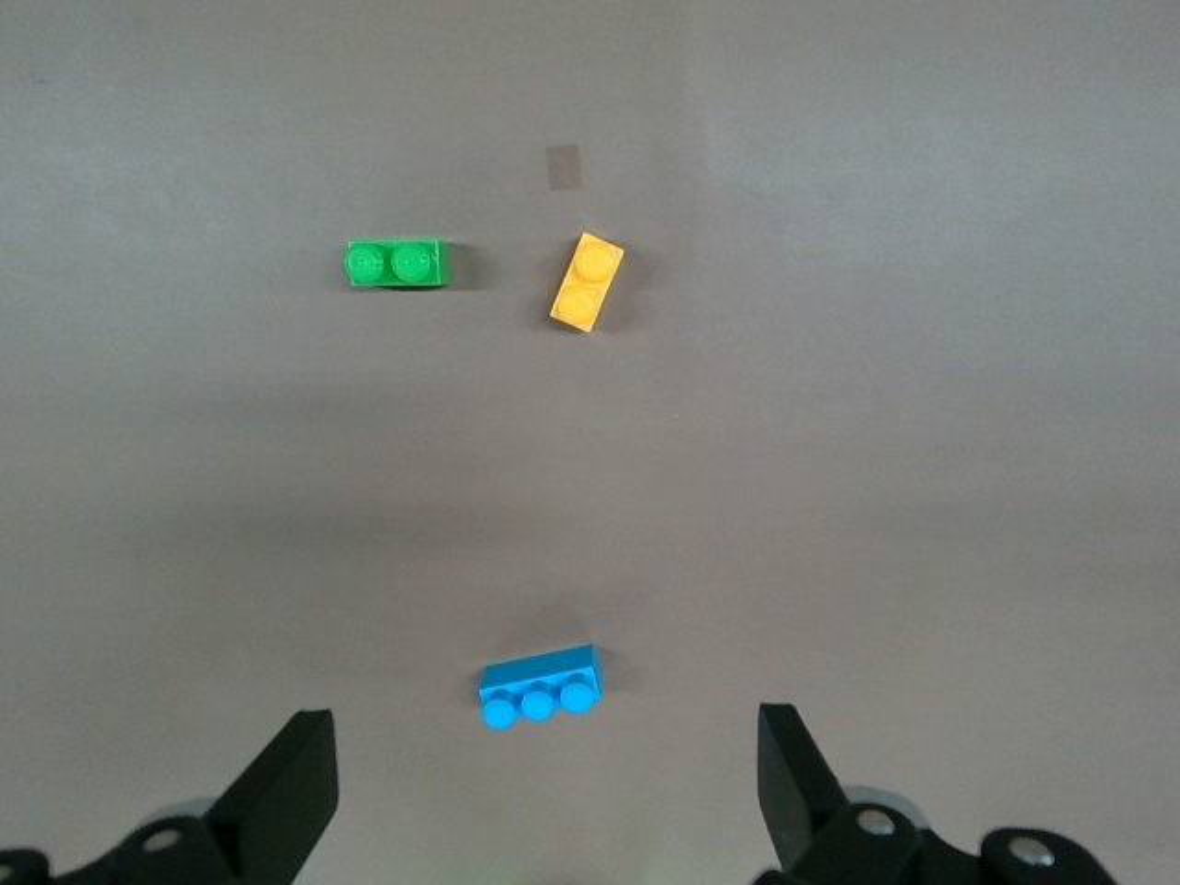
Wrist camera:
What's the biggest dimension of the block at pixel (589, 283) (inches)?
It's about 2.4 in long.

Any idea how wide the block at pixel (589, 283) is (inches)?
I'd estimate 1.3 in.

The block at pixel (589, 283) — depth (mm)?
Estimated at 493 mm.

